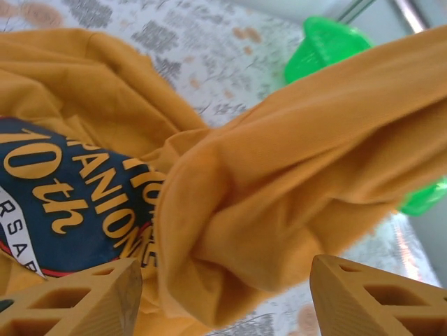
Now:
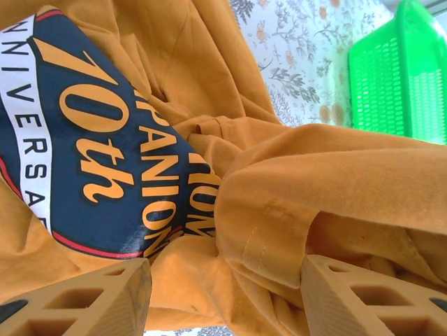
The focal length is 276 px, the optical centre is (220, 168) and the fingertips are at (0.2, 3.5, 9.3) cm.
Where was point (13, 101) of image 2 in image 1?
out of view
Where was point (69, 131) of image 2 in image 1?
[23, 186]
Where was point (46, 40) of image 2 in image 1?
out of view
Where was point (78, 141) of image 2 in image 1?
[34, 191]
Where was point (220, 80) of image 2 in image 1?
[161, 128]
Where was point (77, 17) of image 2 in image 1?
[25, 116]
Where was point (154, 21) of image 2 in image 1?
[92, 101]
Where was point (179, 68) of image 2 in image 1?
[124, 129]
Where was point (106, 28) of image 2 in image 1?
[49, 116]
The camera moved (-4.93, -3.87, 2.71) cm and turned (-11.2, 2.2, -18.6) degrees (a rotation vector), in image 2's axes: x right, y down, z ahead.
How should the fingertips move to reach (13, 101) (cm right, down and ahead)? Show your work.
Match in image 1: out of view, so can't triangulate
Estimated depth: about 14.4 cm
Right of the camera: about -11.0 cm
Down from the camera: about -3.5 cm
Offset = (right, down, depth) - fingertips = (-11.0, -3.5, 14.4) - (0.2, 3.5, 9.3) = (-11.2, -7.0, 5.1) cm
Is that point where the fingertips would close? no
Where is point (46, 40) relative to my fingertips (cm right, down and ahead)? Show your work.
Match in image 1: out of view, so can't triangulate
Estimated depth: about 15.1 cm
Right of the camera: about -9.7 cm
Down from the camera: about -7.1 cm
Offset = (right, down, depth) - fingertips = (-9.7, -7.1, 15.1) - (0.2, 3.5, 9.3) = (-9.9, -10.6, 5.8) cm
Is that point where the fingertips would close? no
